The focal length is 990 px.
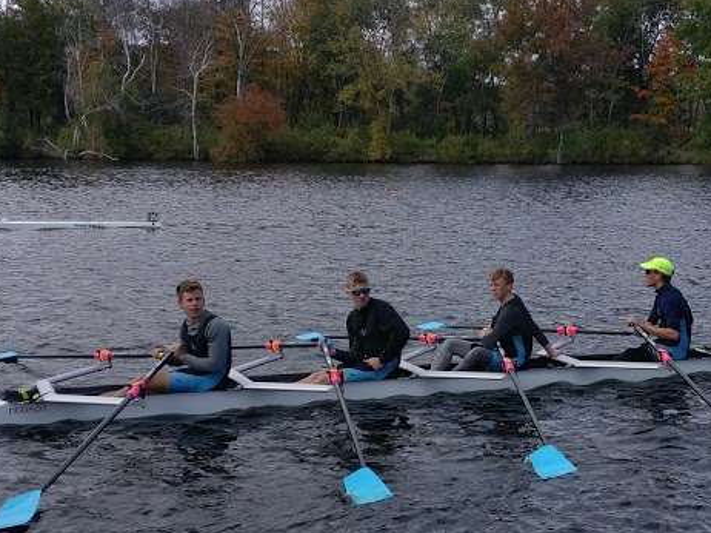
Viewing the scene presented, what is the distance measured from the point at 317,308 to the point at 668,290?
9547mm

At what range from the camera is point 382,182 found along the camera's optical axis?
62756mm

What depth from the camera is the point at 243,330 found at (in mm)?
21586

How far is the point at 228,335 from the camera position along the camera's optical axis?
14752mm

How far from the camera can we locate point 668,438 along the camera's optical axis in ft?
46.6

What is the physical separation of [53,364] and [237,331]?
3.94 meters

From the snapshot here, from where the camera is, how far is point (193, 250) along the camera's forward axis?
33.7 m

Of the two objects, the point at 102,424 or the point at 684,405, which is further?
the point at 684,405

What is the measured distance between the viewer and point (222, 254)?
3281cm

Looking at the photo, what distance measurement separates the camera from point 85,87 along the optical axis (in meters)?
79.0

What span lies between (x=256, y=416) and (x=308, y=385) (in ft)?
2.96

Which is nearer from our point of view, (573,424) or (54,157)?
(573,424)

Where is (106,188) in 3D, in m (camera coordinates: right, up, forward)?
(-13.48, 4.20, 56.95)

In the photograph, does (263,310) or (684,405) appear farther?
(263,310)

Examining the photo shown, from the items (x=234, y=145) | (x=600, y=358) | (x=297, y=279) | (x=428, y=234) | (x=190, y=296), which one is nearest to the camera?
(x=190, y=296)

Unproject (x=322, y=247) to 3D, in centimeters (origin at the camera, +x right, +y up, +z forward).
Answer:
(-107, 64, 3462)

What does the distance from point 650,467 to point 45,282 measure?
61.8 ft

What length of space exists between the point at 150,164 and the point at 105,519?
66786mm

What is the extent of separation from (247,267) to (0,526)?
62.6ft

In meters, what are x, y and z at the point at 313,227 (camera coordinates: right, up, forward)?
(-1.61, 1.54, 40.35)

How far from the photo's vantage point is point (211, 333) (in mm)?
14697

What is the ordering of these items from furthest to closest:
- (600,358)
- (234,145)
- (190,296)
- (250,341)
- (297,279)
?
(234,145) > (297,279) > (250,341) > (600,358) > (190,296)

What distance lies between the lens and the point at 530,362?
16.2m
